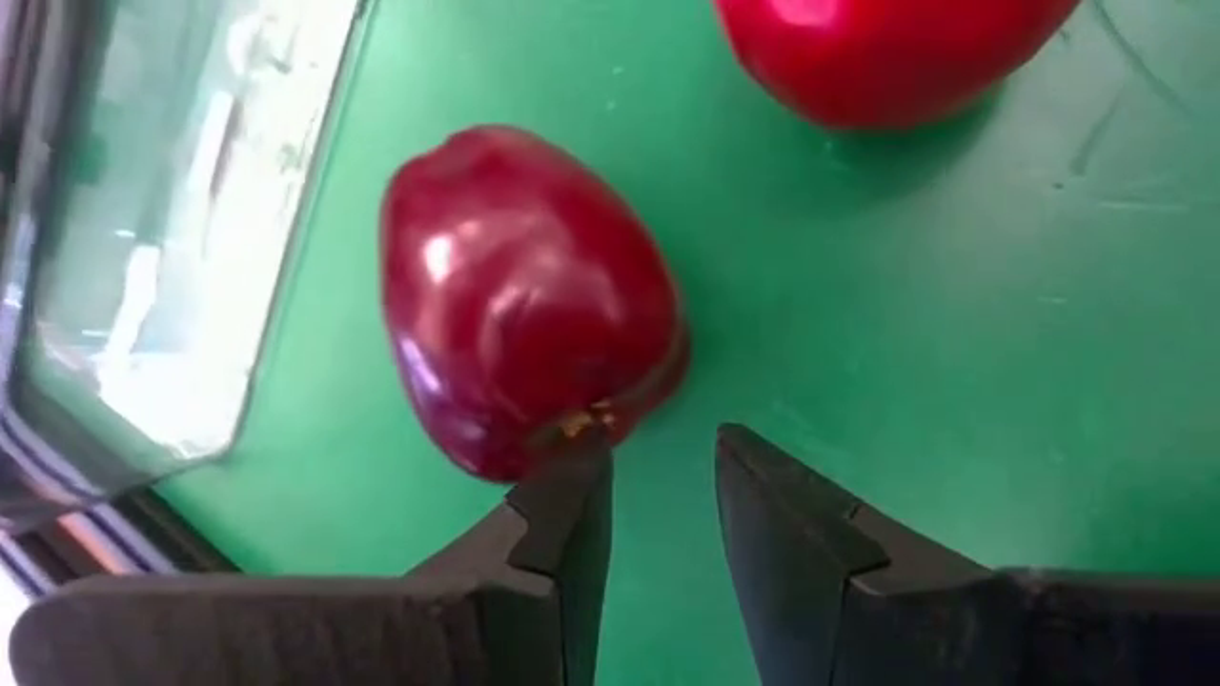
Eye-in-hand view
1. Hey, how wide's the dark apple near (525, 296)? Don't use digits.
Six centimetres
